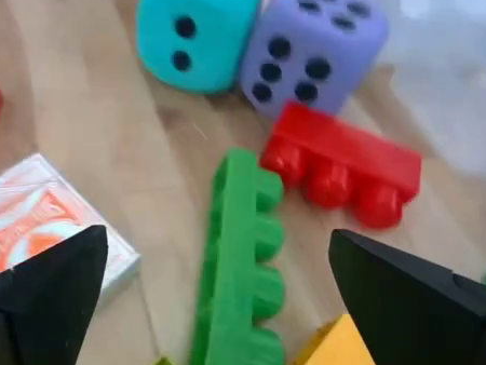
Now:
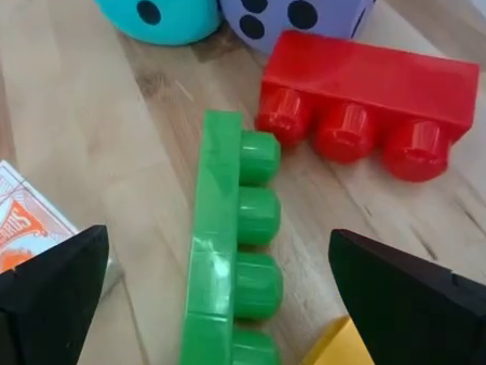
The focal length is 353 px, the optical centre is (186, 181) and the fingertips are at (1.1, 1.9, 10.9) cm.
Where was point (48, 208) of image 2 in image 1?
[81, 202]
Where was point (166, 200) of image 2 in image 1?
[181, 216]
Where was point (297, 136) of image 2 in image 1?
[295, 180]
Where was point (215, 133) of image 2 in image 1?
[235, 165]
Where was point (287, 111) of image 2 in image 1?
[291, 160]
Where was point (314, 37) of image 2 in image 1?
[312, 110]
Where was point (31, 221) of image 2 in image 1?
[64, 211]
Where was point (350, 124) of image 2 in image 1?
[337, 178]
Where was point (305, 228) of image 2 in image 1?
[295, 254]
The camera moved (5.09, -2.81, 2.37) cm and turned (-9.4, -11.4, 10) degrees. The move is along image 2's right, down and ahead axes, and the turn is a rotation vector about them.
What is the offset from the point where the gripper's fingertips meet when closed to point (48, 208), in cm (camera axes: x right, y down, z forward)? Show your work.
In image 1: (81, 202)
Lens distortion: small
With the camera's turn undone = (81, 202) rotated by (9.4, 11.4, -10) degrees = (154, 156)
Shift in x = 154 − 48 = 106 px
Pixels from centre = 154 − 186 = -32 px
Depth = (focal length × move right − pixels from centre × move ahead) / shift = (353 × 5.09 − (-32) × 2.37) / 106 = (1796.77 − (-75.84)) / 106 = 1872.61 / 106 = 17.7 cm
Right of the camera = (x − centre x) × depth / focal length = (48 − 186) × 17.7 / 353 = -6.9 cm
Down from the camera = (y − centre y) × depth / focal length = (208 − 181) × 17.7 / 353 = 1.4 cm
Offset = (right, down, depth) − fingertips = (-6.9, 1.4, 17.7) − (1.1, 1.9, 10.9) = (-8.0, -0.5, 6.8) cm
Between the fingers? no
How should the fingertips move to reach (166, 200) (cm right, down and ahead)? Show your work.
In image 1: (181, 216)
Lens distortion: small
With the camera's turn undone = (181, 216) rotated by (9.4, 11.4, -10) degrees = (253, 152)
Shift in x = 253 − 166 = 87 px
Pixels from centre = 253 − 186 = 67 px
Depth = (focal length × move right − pixels from centre × move ahead) / shift = (353 × 5.09 − 67 × 2.37) / 87 = (1796.77 − 158.79) / 87 = 1637.98 / 87 = 18.8 cm
Right of the camera = (x − centre x) × depth / focal length = (166 − 186) × 18.8 / 353 = -1.1 cm
Down from the camera = (y − centre y) × depth / focal length = (200 − 181) × 18.8 / 353 = 1.0 cm
Offset = (right, down, depth) − fingertips = (-1.1, 1.0, 18.8) − (1.1, 1.9, 10.9) = (-2.2, -0.9, 7.9) cm
Between the fingers? no
